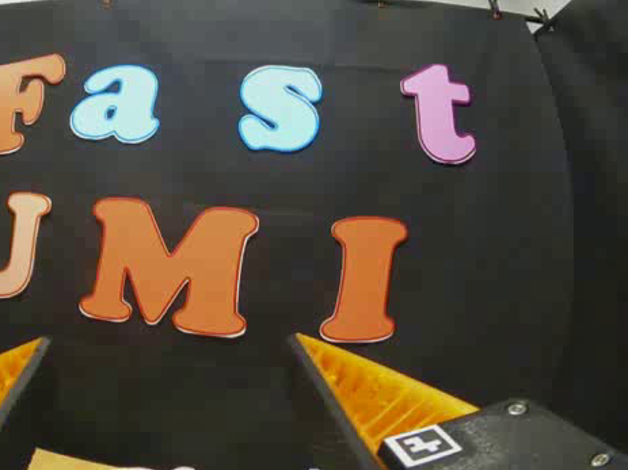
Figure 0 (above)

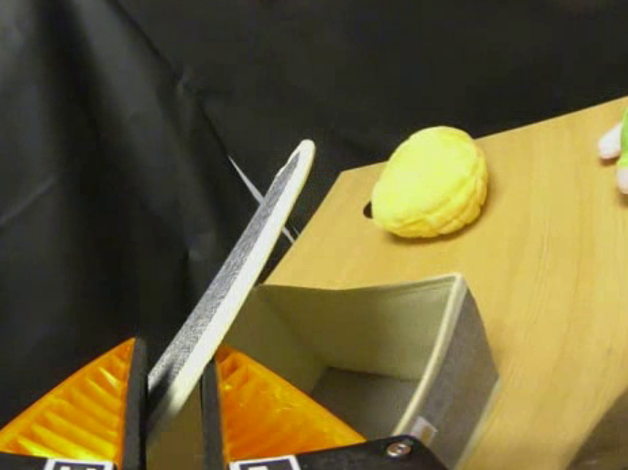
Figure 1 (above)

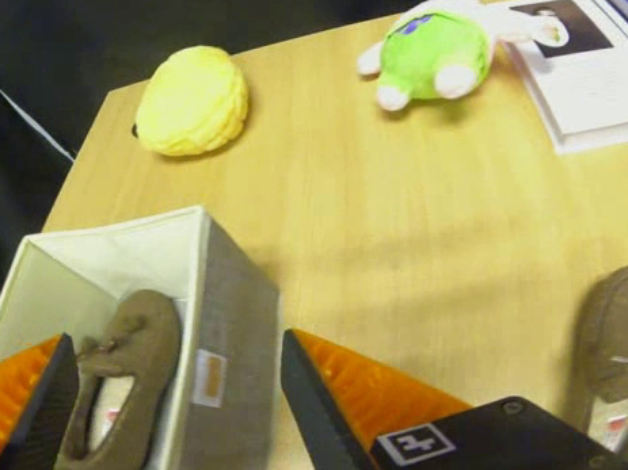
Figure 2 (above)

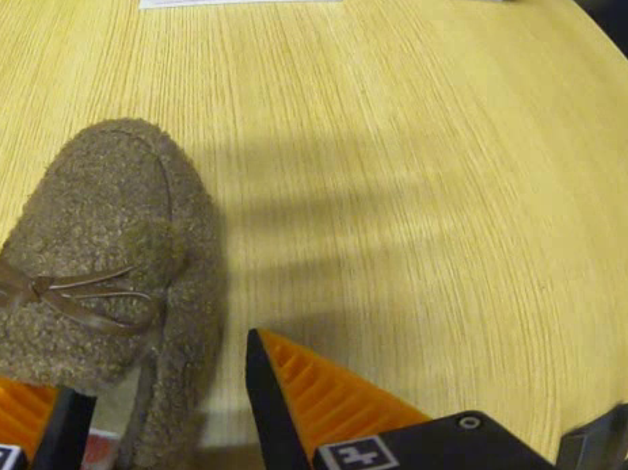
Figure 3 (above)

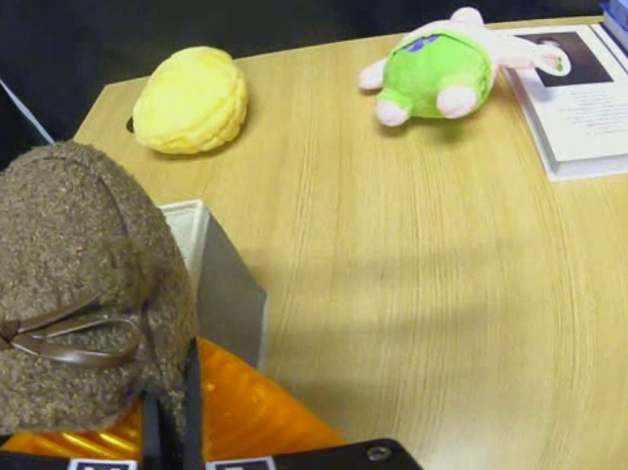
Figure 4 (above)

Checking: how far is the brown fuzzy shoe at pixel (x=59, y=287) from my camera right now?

About 11.4 centimetres.

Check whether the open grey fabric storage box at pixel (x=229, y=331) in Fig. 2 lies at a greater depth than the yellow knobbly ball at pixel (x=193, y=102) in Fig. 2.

nope

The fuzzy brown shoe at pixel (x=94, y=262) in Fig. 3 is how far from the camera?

Around 13.8 centimetres.

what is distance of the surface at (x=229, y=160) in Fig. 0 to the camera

That's 97.8 centimetres.

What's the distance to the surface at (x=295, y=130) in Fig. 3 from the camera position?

Roughly 25.1 centimetres from the viewpoint.

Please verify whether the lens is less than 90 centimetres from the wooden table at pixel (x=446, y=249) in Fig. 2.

yep

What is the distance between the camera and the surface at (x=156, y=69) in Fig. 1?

The surface at (x=156, y=69) in Fig. 1 sits about 95.3 centimetres away.

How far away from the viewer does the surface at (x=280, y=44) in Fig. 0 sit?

Approximately 106.8 centimetres.

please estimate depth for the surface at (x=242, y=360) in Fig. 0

88.9 centimetres, roughly.

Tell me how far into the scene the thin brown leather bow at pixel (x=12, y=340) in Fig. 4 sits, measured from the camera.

Close to 9.8 centimetres.

